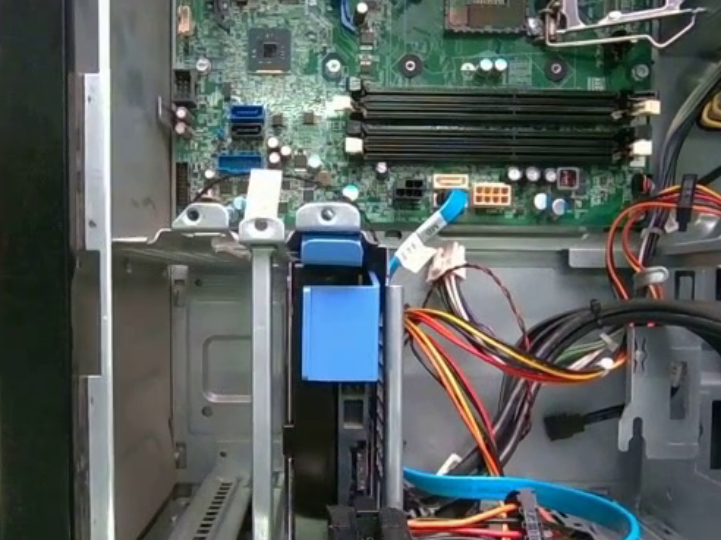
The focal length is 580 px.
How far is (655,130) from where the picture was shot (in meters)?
0.317

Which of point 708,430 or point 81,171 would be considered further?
point 708,430

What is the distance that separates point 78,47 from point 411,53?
0.194 m

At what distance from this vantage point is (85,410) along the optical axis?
142 millimetres

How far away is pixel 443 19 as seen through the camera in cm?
30.6

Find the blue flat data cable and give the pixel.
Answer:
(570, 501)

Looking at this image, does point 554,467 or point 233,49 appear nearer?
point 233,49

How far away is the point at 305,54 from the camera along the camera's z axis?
30.1 cm

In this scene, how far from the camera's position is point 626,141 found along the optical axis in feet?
0.967

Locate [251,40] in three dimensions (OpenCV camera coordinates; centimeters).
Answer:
(-5.5, -11.6, 29.8)

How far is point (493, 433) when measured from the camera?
0.787 feet

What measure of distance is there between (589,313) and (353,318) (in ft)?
0.499

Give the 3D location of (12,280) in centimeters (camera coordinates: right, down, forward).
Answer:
(-8.5, 0.2, 13.6)

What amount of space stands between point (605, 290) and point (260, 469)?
0.231 m

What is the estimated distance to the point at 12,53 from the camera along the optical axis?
0.138m

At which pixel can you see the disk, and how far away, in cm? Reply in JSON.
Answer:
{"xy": [339, 376], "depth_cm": 15.7}

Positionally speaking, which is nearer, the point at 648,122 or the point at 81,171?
the point at 81,171

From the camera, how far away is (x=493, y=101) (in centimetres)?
30.1

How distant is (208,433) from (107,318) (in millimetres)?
177

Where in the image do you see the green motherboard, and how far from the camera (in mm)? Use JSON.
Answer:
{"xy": [450, 54], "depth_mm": 305}
